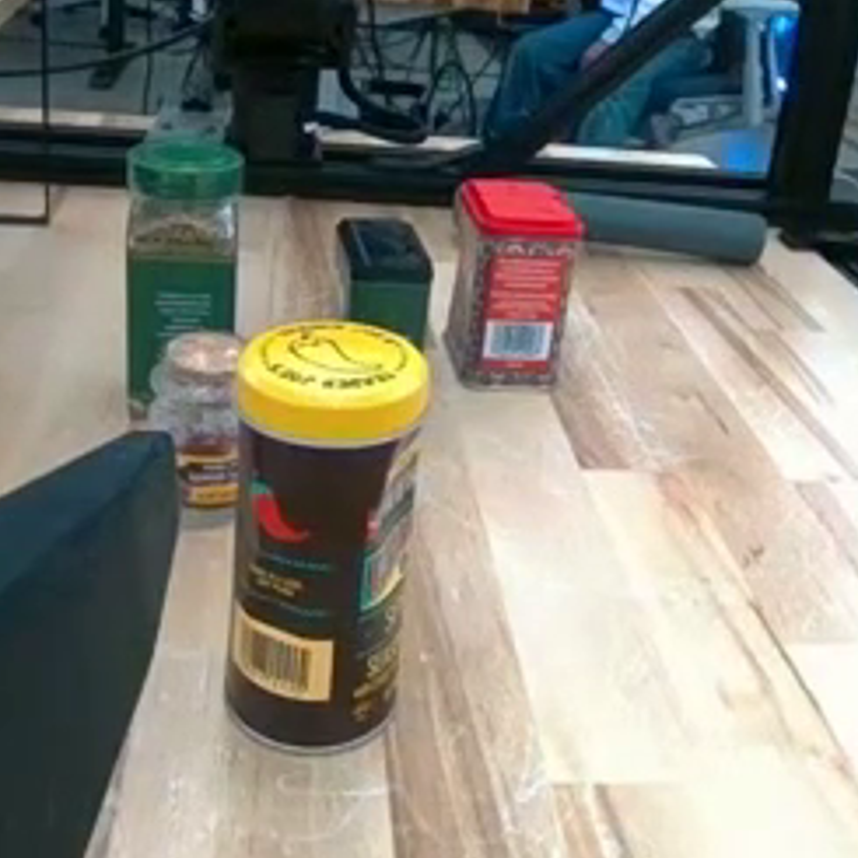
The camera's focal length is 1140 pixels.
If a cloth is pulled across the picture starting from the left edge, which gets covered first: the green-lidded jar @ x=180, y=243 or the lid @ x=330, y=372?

the green-lidded jar

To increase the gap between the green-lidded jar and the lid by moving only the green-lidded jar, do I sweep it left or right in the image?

left

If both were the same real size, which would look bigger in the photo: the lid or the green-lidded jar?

the lid

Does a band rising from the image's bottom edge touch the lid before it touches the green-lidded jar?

yes

